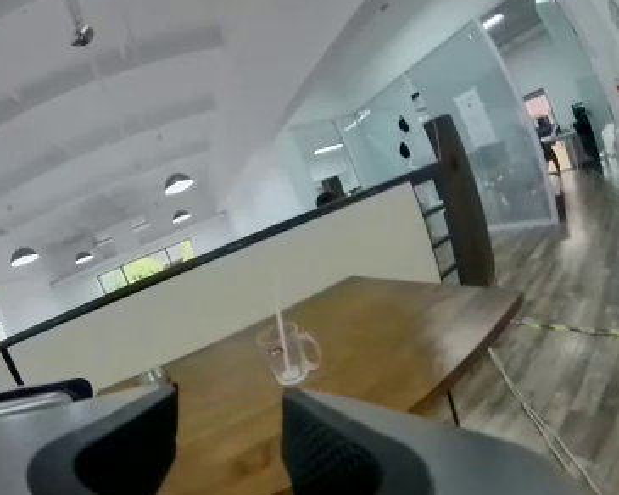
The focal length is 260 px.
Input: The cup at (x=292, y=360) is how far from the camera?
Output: approximately 431 millimeters
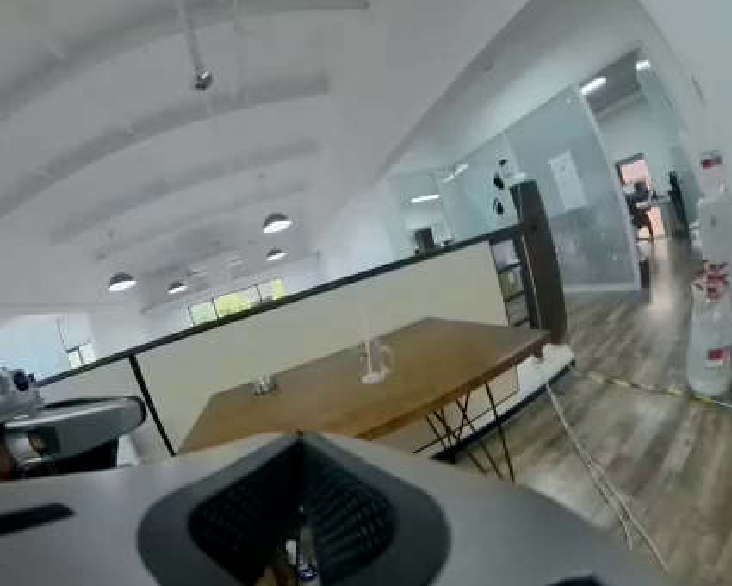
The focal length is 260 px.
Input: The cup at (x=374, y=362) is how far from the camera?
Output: approximately 664 millimeters
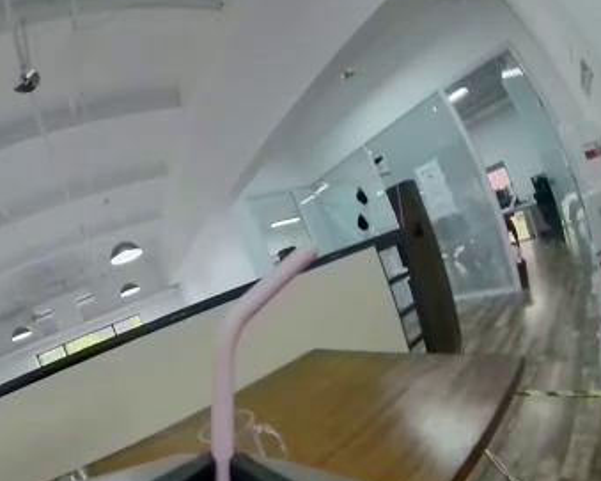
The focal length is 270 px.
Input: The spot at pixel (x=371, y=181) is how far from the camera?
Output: approximately 4060 millimeters
